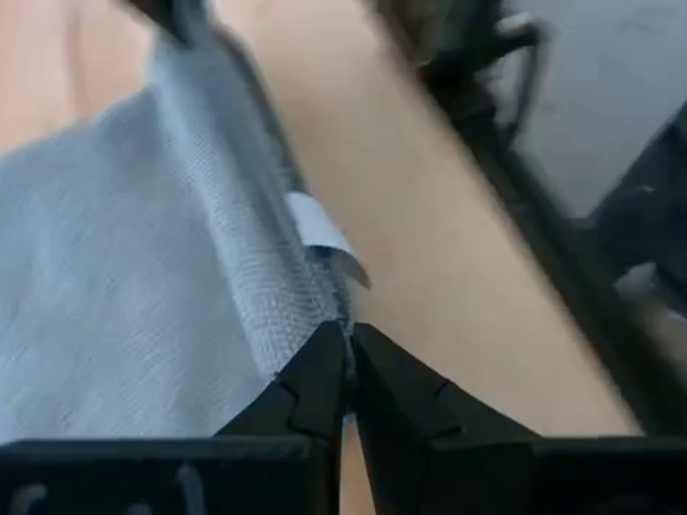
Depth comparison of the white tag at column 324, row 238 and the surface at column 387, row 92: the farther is the surface at column 387, row 92.
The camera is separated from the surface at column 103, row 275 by 15 cm.
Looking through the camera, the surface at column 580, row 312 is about 15 cm away.
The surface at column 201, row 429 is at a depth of 13 cm.
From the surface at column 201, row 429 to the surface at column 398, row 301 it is 7 cm.
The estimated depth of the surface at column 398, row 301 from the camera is 15 cm.
